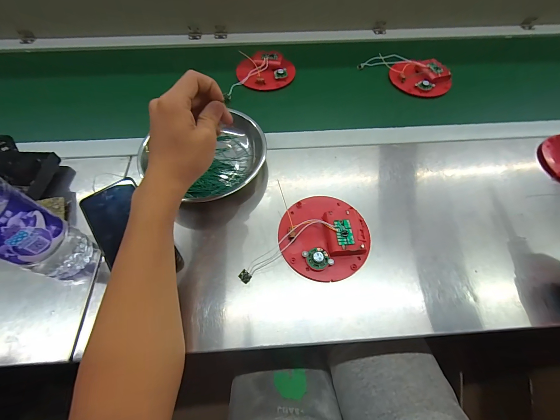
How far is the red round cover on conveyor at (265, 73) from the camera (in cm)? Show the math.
Opposite edges: (235, 71), (295, 71)
Actual span ≈ 12.7 cm
Apparent span = 295 − 235 = 60 px
Focal length ≈ 260 px
Depth = focal length × actual span ÷ apparent span = 260 × 12.7 ÷ 60 = 55.0 cm
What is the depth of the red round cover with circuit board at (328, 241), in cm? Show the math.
Opposite edges: (277, 238), (371, 239)
Actual span ≈ 12.6 cm
Apparent span = √((371 − 277)² + (239 − 238)²) = 94 px
Depth = focal length × actual span ÷ apparent span = 260 × 12.6 ÷ 94 = 34.9 cm
